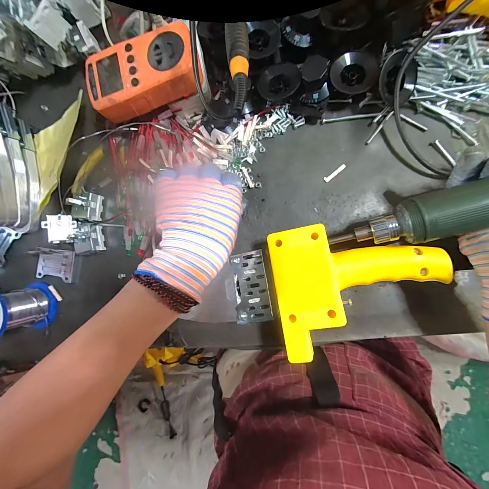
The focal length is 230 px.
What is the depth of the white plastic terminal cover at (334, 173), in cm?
27.1
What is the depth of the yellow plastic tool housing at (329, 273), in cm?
23.0
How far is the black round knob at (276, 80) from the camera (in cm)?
26.7
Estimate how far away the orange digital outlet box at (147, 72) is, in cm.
27.0
